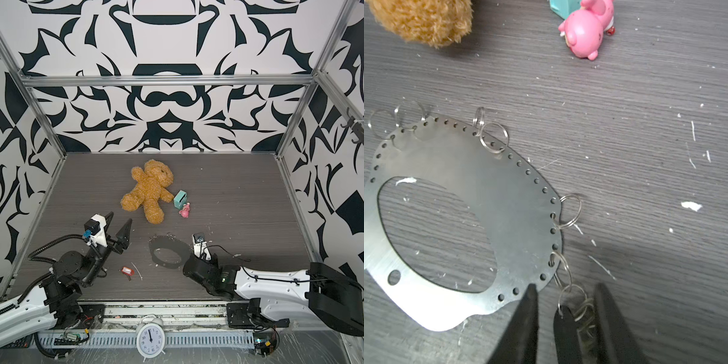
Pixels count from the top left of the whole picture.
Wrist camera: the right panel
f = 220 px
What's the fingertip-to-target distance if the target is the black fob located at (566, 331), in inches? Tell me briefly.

That's about 1.8in.

